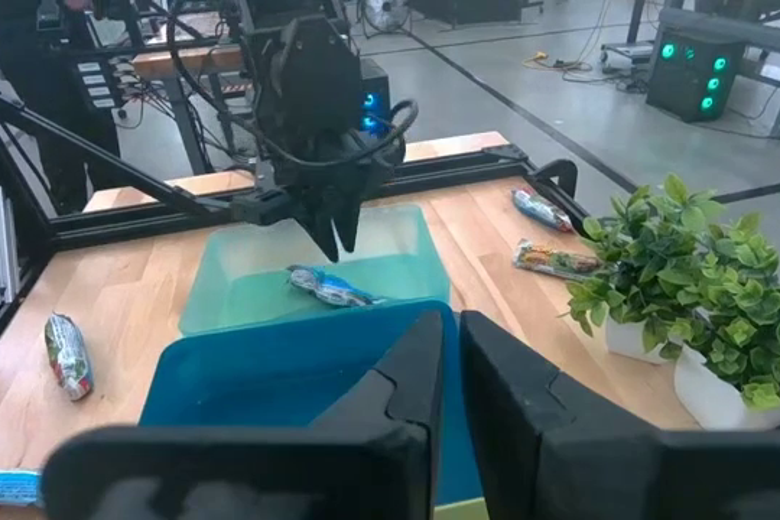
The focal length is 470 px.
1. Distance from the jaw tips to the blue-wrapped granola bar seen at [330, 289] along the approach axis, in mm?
374 mm.
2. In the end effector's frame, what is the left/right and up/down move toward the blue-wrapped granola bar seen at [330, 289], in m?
Left by 0.095 m; down by 0.160 m.
